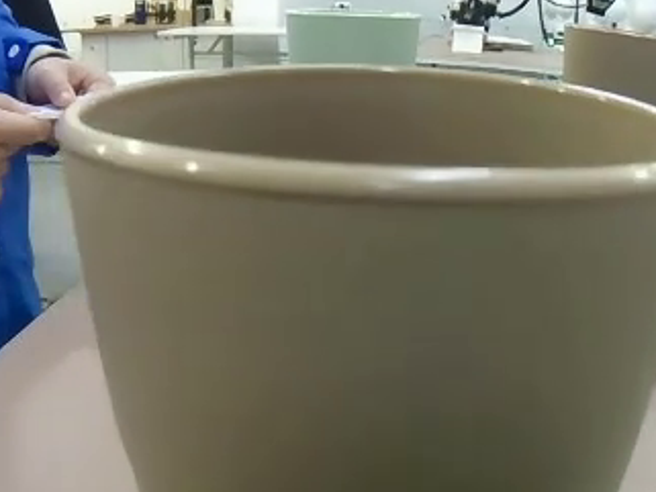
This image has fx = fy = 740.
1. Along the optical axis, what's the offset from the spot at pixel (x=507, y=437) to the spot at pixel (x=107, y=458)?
The extra depth of the spot at pixel (x=107, y=458) over the spot at pixel (x=507, y=437) is 20.3 cm.
